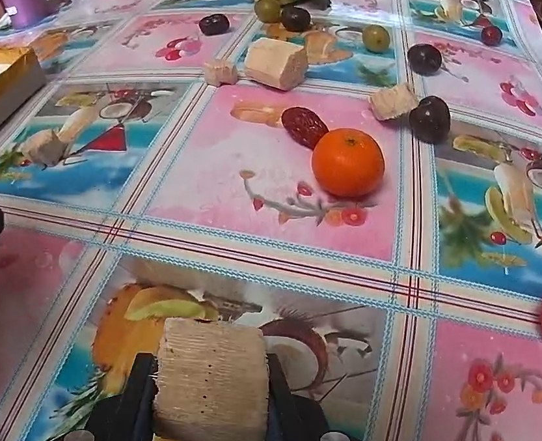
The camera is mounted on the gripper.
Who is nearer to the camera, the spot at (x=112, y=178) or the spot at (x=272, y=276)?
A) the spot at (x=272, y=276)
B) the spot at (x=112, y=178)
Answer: A
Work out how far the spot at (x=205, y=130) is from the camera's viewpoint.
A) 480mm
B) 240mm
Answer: B
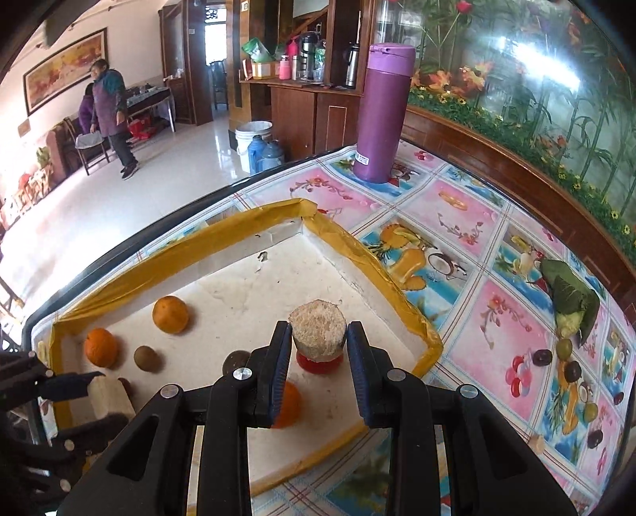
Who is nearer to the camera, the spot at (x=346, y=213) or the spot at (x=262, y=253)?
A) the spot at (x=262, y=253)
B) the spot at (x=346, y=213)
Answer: A
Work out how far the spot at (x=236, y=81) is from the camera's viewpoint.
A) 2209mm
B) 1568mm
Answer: B
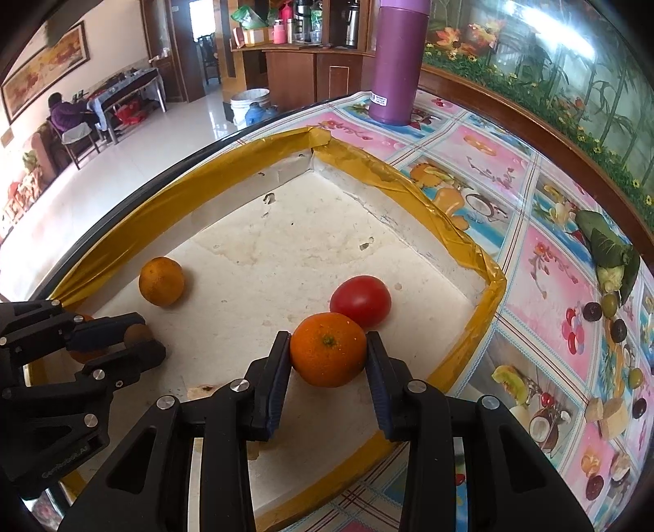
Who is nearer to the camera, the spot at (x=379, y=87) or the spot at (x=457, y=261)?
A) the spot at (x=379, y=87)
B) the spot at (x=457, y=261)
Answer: B
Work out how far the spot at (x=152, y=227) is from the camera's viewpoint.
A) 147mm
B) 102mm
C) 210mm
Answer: A
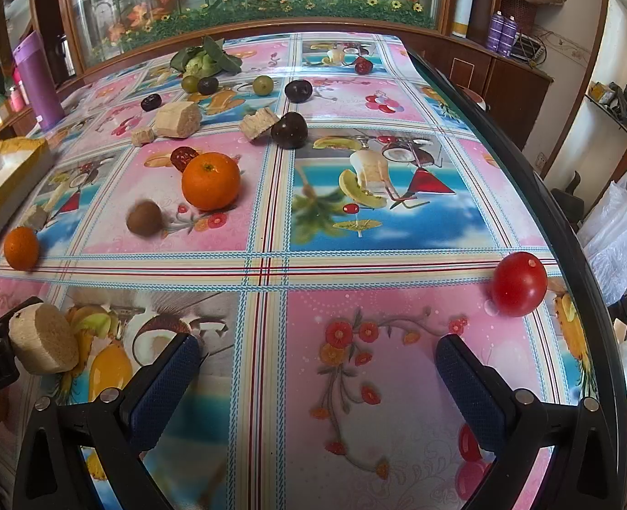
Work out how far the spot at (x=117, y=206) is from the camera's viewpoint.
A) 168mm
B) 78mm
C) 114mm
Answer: A
